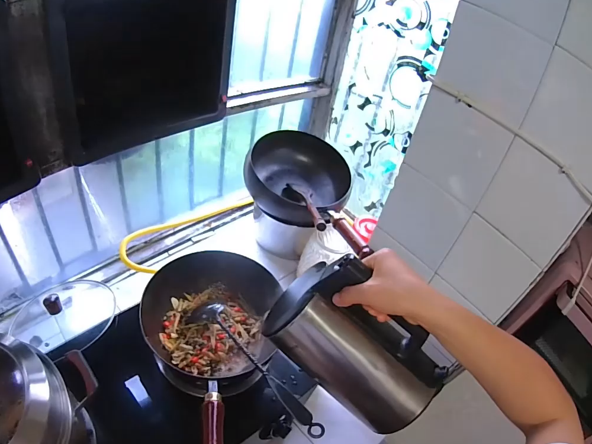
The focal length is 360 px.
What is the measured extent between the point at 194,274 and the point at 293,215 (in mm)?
289

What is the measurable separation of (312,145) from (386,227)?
1.108ft

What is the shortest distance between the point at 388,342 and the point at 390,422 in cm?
13.1

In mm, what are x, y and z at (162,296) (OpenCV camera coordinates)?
(-245, 135, 628)

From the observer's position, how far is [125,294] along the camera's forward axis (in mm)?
759

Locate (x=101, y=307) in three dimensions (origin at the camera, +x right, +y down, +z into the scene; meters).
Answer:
(-0.444, 0.188, 0.728)

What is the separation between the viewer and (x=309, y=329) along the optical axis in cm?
44.2

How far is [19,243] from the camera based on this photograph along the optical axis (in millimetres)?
4542

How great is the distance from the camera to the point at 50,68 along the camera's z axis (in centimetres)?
41.6

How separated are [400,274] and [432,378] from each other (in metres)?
0.184

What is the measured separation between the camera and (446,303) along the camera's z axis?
34.3cm

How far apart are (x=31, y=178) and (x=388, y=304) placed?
580 mm

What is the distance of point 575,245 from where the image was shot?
1.946 ft

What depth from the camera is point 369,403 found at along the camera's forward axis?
451 millimetres

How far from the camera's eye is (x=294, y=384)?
623 millimetres

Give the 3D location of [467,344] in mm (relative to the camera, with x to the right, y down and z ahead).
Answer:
(184, 121, 336)

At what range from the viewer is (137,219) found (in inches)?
34.03
